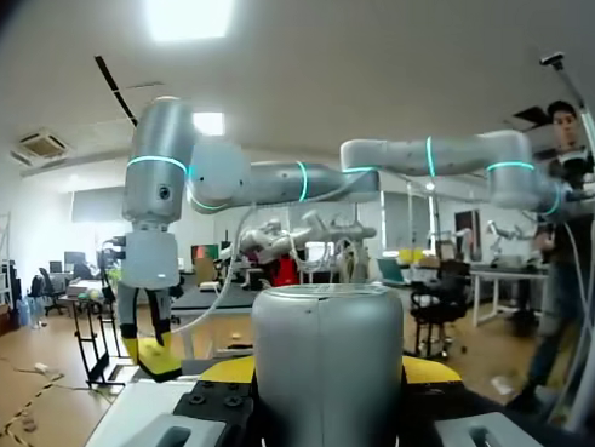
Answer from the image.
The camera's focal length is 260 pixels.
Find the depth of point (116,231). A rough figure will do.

I'd say 386cm.

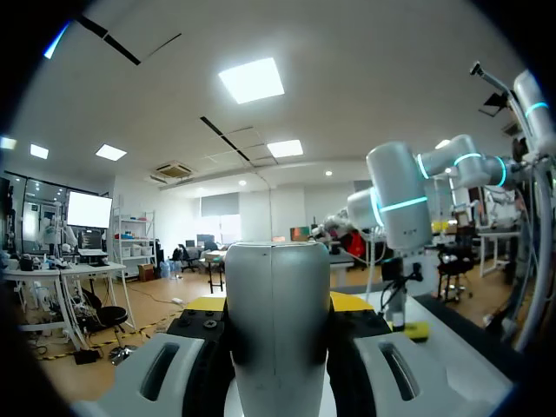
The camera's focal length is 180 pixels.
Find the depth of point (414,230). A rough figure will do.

I'd say 25cm.

